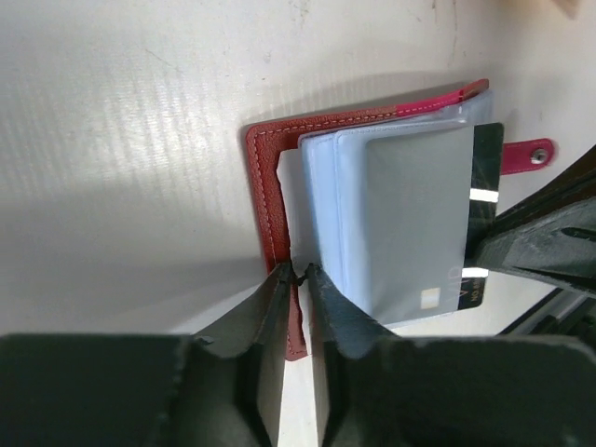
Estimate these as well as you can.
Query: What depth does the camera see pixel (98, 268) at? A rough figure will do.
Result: 0.11 meters.
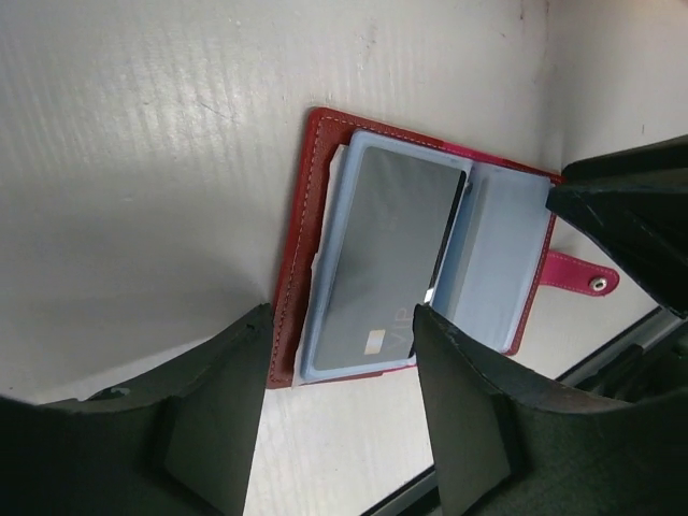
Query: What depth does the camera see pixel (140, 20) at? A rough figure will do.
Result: 0.10 meters.
